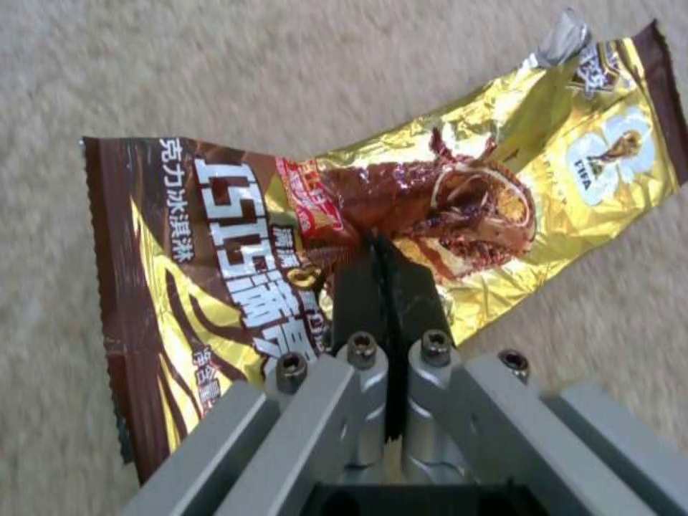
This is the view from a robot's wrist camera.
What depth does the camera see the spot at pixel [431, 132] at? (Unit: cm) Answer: 15.8 centimeters or so.
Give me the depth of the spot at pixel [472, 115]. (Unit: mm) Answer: Somewhere near 161 millimeters.
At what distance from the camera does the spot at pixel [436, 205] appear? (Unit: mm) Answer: That's 155 millimeters.
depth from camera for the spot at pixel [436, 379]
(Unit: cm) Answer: Estimated at 8.9 centimeters.
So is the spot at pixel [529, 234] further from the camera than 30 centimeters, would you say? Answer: No
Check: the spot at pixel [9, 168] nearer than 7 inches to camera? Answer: Yes
